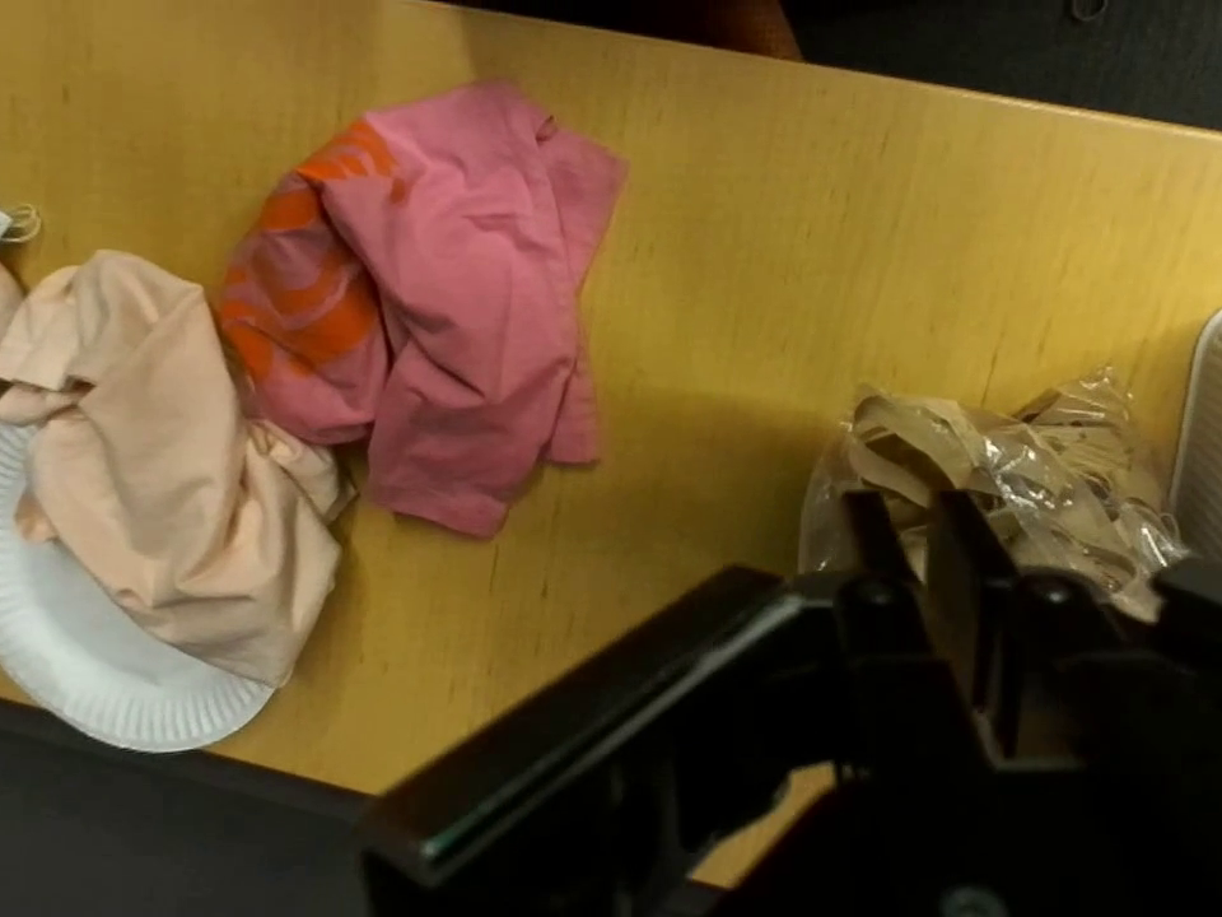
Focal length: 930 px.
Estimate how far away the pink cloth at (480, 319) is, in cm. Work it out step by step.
True size ≈ 16.9 cm
Endpoints: (281, 184), (593, 396)
Apparent size = √((593 − 281)² + (396 − 184)²) = 377 px
Distance = focal length × true size ÷ apparent size = 930 × 16.9 ÷ 377 = 41.7 cm
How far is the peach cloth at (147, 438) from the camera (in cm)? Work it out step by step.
True size ≈ 21.1 cm
Endpoints: (8, 328), (332, 585)
Apparent size = √((332 − 8)² + (585 − 328)²) = 414 px
Distance = focal length × true size ÷ apparent size = 930 × 21.1 ÷ 414 = 47.4 cm
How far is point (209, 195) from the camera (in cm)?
49.1
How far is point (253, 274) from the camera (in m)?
0.438
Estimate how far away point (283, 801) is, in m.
0.596
